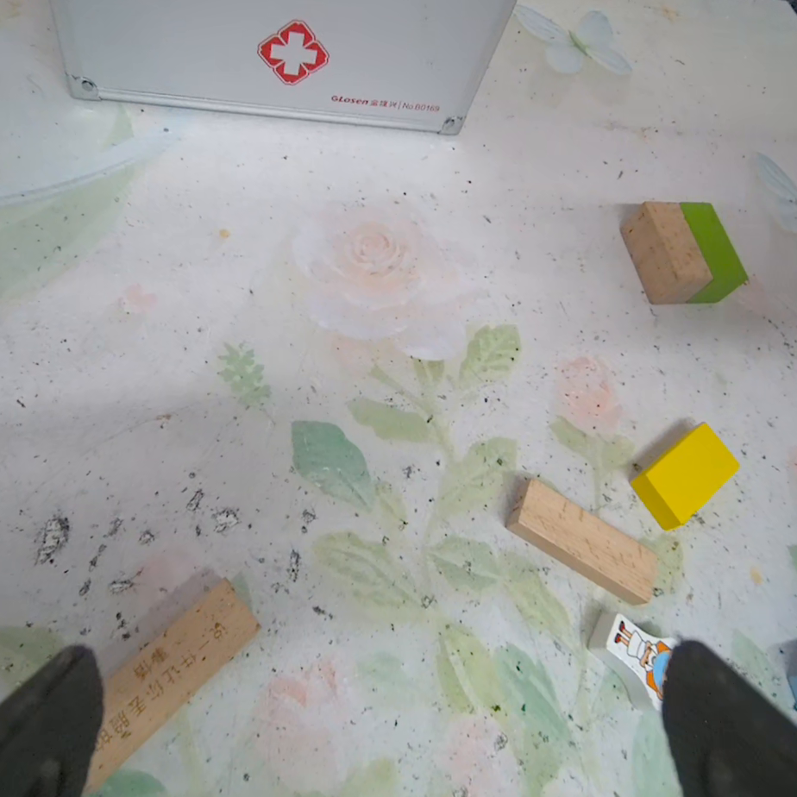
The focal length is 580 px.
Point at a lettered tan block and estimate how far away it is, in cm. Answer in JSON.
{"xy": [171, 672], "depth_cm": 22.2}
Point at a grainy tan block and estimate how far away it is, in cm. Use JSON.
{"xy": [658, 251], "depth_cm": 38.6}
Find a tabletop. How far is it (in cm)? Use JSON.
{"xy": [474, 165], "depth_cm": 41.0}
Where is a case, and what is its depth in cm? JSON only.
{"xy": [207, 3], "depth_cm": 30.9}
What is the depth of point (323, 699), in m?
0.24
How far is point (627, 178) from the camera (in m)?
0.45
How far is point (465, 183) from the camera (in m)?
0.40
